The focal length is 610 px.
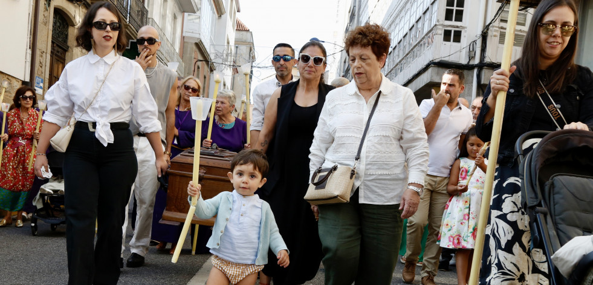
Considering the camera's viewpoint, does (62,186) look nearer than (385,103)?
No

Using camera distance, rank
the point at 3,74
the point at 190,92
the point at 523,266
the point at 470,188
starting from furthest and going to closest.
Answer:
the point at 3,74
the point at 190,92
the point at 470,188
the point at 523,266

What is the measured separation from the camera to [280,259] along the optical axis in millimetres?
4227

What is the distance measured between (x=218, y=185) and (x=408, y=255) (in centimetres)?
237

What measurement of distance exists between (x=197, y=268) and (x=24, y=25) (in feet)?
35.8

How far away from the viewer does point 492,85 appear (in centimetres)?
353

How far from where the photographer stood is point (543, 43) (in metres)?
3.71

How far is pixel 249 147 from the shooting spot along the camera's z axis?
6.63 meters

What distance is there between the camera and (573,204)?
3.16 meters

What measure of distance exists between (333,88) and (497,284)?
2.50 meters

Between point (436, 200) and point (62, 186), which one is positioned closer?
point (436, 200)

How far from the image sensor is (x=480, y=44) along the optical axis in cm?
2153

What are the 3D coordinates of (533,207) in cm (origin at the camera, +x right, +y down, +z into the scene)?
(124, 34, 321)

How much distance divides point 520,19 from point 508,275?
2106cm

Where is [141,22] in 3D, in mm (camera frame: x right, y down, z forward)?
(-6076, -4704, 23938)

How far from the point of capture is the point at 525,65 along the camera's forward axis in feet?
12.3

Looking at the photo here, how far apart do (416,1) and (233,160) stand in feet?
77.1

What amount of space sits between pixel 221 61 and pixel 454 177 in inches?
1610

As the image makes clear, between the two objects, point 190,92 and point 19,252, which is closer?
point 19,252

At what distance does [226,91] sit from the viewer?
853cm

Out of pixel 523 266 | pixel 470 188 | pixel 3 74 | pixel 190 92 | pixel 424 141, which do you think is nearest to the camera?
pixel 523 266

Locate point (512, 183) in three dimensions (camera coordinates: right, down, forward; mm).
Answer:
(1291, 242, 3650)

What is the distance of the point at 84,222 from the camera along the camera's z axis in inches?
171
